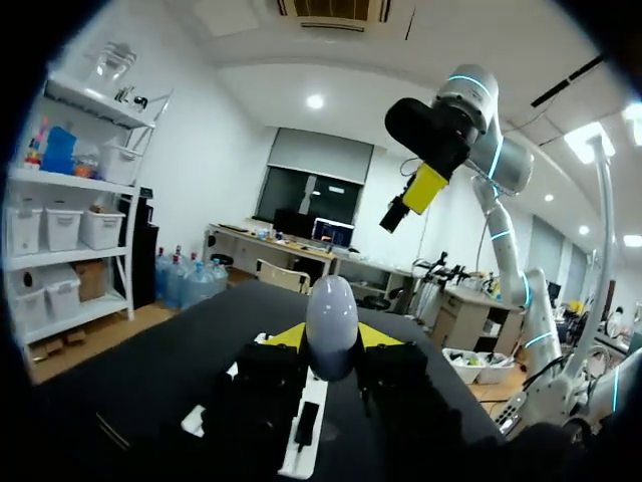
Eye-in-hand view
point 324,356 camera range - 8 centimeters
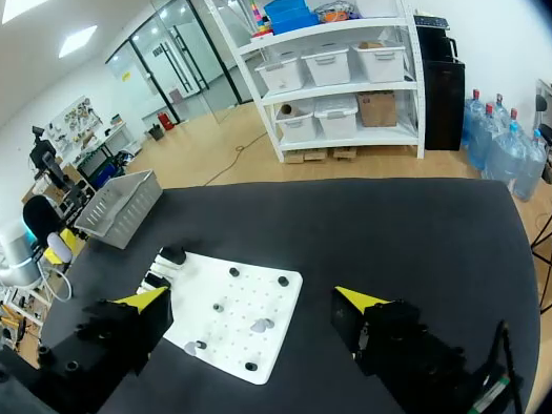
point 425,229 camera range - 27 centimeters
